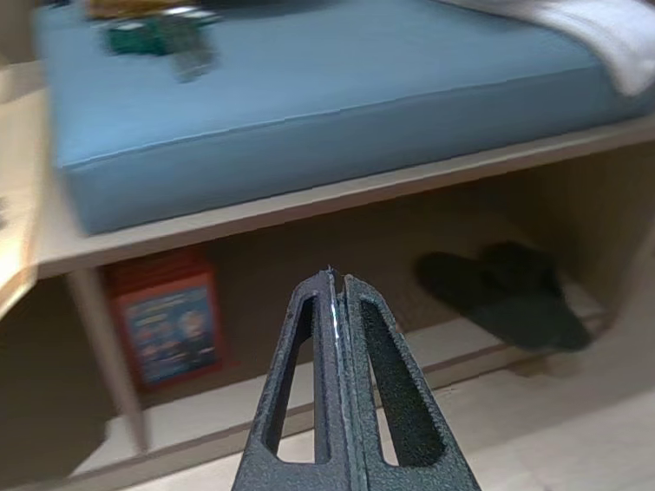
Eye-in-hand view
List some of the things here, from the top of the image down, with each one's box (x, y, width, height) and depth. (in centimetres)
black slipper: [415, 242, 177, 110], 95.2 cm
red box: [105, 248, 121, 142], 76.6 cm

